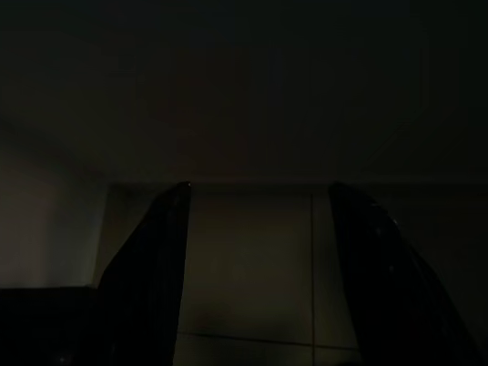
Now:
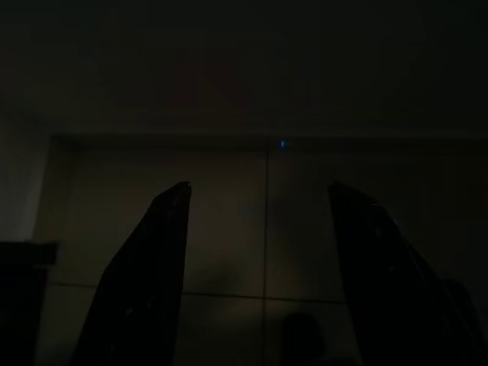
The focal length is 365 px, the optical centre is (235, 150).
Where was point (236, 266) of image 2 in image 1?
[284, 312]
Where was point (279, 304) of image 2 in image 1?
[330, 352]
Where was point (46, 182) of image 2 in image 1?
[104, 230]
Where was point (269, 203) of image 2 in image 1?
[314, 248]
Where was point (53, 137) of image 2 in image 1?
[110, 188]
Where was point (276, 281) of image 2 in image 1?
[325, 328]
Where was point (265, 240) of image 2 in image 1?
[312, 286]
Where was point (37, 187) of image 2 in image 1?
[97, 234]
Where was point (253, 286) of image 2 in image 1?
[302, 333]
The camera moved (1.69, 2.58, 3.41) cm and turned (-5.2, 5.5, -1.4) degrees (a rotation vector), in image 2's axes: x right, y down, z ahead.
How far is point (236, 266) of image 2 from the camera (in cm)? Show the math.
Same point in image 1: (284, 312)
Lens distortion: small
Corrected for the turn = (284, 312) rotated by (5.2, -5.5, 1.4) degrees = (244, 273)
Shift in x = 244 - 236 = 8 px, too small to triangulate
Depth ~ 63.3 cm
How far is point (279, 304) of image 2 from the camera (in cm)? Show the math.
Same point in image 1: (330, 352)
Lens distortion: small
Corrected for the turn = (330, 352) rotated by (5.2, -5.5, 1.4) degrees = (286, 309)
Shift in x = 286 - 279 = 7 px, too small to triangulate
Depth ~ 61.0 cm
